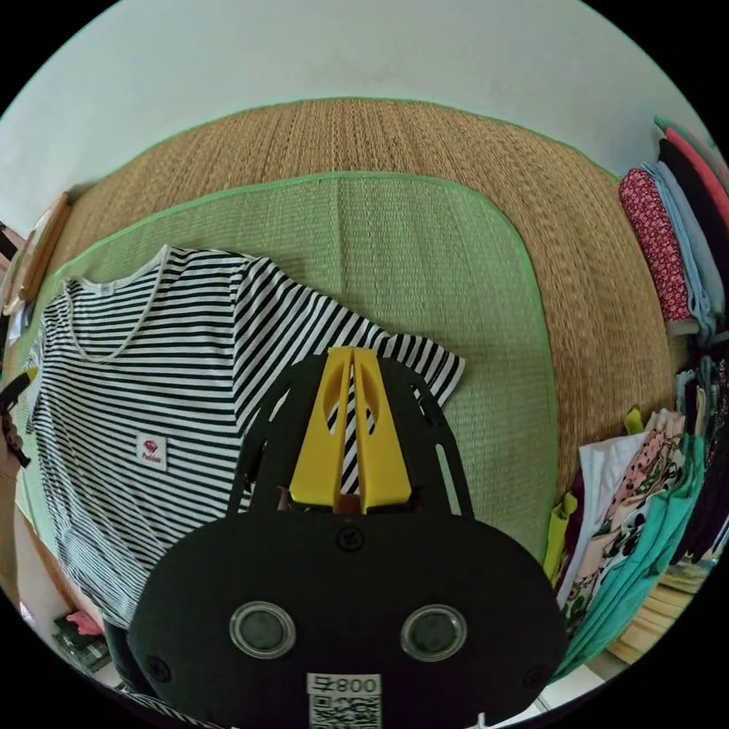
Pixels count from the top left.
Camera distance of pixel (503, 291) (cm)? 25.8
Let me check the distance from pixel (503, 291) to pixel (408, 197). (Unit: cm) 17.6
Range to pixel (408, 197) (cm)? 27.1
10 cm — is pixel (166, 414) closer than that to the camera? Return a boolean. False
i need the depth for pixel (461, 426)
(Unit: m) 0.234
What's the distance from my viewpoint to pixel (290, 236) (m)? 0.259
